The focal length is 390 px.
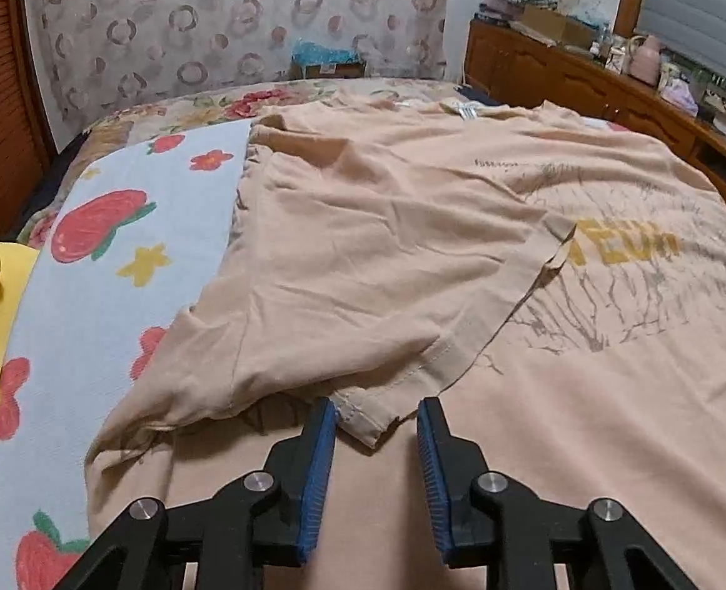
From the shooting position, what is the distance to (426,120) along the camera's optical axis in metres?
0.313

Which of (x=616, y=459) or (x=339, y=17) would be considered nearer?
(x=616, y=459)

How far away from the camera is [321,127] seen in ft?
0.920

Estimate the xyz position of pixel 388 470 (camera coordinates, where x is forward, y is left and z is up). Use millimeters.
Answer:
(116, -8, -57)

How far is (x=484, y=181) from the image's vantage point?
232 millimetres

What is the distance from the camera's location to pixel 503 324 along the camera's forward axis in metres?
0.163

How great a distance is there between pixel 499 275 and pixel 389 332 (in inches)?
2.79

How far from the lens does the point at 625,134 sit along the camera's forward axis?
0.345 meters

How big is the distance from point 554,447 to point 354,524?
7.6 centimetres

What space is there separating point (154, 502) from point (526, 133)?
1.253 feet

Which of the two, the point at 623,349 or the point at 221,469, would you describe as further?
the point at 623,349

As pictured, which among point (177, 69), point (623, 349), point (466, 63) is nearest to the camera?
point (623, 349)

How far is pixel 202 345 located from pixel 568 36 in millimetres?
1929

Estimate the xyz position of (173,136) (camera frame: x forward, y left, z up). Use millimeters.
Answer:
(298, 170, 144)

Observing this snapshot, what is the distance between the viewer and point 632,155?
32.2 centimetres

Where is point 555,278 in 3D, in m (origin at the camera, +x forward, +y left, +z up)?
(0.187, -0.101, 0.010)

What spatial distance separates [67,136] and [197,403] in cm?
228.5

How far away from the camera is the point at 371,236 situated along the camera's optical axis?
191mm

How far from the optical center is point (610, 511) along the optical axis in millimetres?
59

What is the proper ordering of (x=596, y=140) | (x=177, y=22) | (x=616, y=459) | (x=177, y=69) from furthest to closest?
(x=177, y=69)
(x=177, y=22)
(x=596, y=140)
(x=616, y=459)

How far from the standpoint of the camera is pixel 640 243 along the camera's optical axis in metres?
0.219

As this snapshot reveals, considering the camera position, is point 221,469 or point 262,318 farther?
point 262,318

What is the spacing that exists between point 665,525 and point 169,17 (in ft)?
7.142
